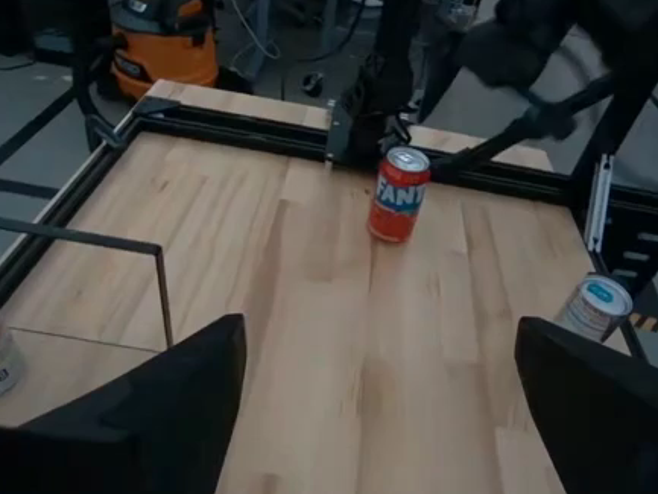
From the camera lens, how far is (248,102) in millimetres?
927

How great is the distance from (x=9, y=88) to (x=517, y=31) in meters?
2.828

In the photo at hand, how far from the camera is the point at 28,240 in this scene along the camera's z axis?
22.82 inches

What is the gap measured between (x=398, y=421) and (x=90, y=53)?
2448 millimetres

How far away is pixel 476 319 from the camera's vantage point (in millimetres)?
602

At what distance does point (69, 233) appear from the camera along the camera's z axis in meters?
0.364

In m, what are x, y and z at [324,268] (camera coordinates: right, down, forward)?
(-0.005, 0.028, 0.634)

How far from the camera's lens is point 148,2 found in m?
2.246

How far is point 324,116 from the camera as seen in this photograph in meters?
0.926

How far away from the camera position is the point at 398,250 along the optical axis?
67.9 centimetres

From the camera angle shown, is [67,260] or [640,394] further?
[67,260]

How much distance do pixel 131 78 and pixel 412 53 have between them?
6.616 feet

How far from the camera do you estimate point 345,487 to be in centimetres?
43.2

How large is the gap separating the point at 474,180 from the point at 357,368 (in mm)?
433

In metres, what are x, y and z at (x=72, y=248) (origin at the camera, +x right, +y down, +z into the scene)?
(-0.308, 0.002, 0.603)

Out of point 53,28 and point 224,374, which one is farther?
point 53,28

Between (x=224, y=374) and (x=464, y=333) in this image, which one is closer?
(x=224, y=374)

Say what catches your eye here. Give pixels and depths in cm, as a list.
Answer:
- orange-soda can (400, 196): 62.9 cm
- blue-topped can (597, 306): 45.3 cm
